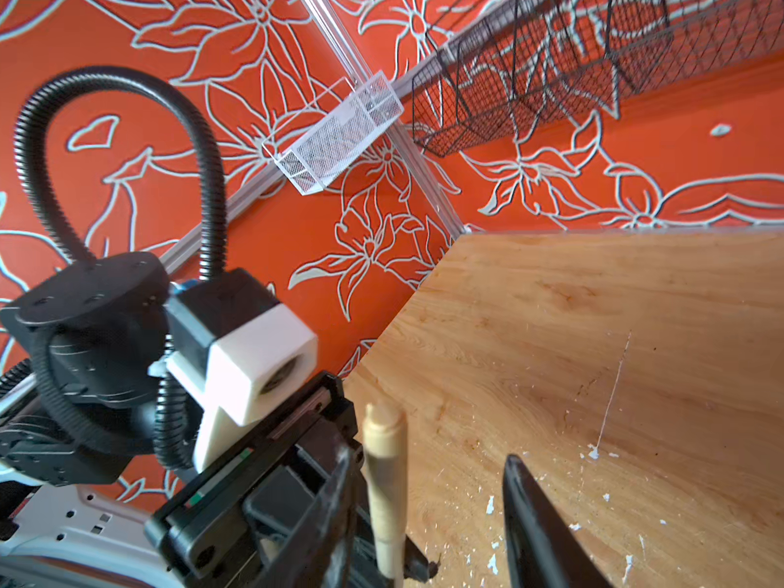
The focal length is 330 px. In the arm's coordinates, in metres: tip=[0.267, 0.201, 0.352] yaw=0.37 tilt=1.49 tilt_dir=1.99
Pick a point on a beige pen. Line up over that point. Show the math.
Beige pen: at (386, 421)
Spot straight below the gripper: (426, 472)
Gap right in the image ≈ 0.001 m
Gap up in the image ≈ 0.003 m
Image right, in the arm's axes = (cos(yaw), sin(yaw)) = (cos(0.37), sin(0.37)) = (0.932, 0.362)
Image up, in the arm's axes = (-sin(yaw), cos(yaw)) = (-0.362, 0.932)
Move = gap right * image right + gap up * image up = 0.001 * (0.932, 0.362) + 0.003 * (-0.362, 0.932) = (0.000, 0.003) m
New position = tip + move = (0.267, 0.201) + (0.000, 0.003) = (0.267, 0.204) m
Length of the move = sqrt(0.000^2 + 0.003^2) = 0.003 m
Lined up before moving (within 0.02 m)? 0.003 < 0.02, so yes
